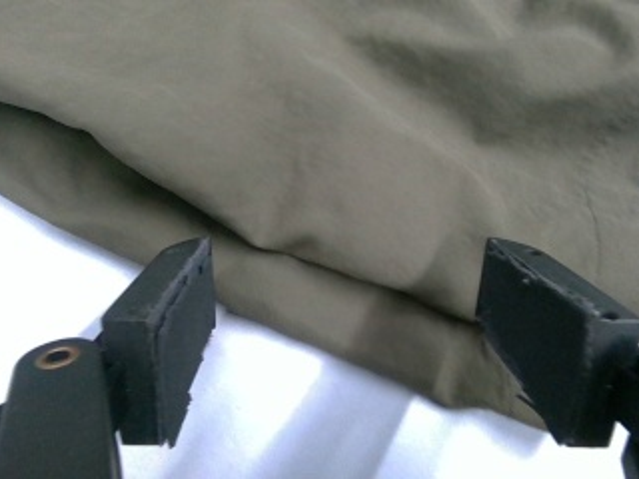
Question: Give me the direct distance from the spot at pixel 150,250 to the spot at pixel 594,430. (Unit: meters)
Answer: ~0.098 meters

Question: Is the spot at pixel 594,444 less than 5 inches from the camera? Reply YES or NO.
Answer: YES

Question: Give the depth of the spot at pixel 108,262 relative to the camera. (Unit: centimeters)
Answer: ~10.4 centimeters

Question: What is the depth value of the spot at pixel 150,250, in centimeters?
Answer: ~10.5 centimeters

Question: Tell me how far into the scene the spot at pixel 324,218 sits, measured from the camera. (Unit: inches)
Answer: ~4.7 inches

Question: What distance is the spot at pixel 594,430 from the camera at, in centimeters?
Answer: ~7.3 centimeters

